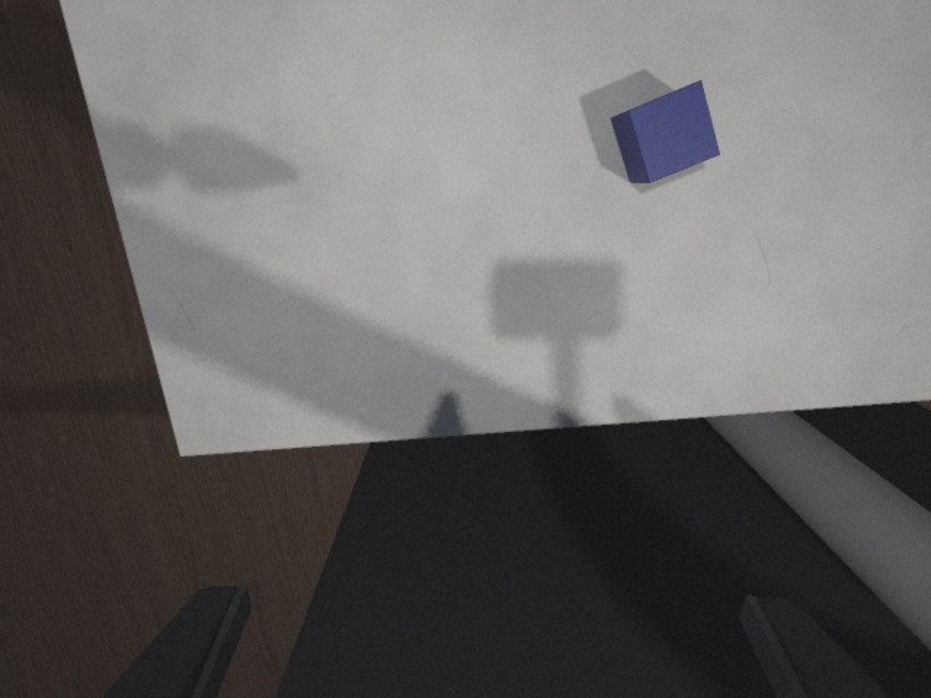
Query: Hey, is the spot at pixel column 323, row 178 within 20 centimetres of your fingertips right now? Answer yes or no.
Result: No
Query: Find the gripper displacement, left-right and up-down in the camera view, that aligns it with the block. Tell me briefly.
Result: Jog 10.4 centimetres to the right and 4.9 centimetres up.
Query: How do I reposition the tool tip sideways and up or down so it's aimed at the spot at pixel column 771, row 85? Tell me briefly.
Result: Approximately 17.8 centimetres to the right and 7.2 centimetres up.
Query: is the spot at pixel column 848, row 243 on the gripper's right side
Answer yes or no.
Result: Yes
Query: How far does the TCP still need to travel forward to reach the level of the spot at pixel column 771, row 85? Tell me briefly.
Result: About 30.7 centimetres along the axis.
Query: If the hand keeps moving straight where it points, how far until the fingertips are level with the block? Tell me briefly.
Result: Around 26.0 centimetres forward.
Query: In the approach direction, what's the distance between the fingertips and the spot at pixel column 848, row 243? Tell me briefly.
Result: Something like 28.9 centimetres.
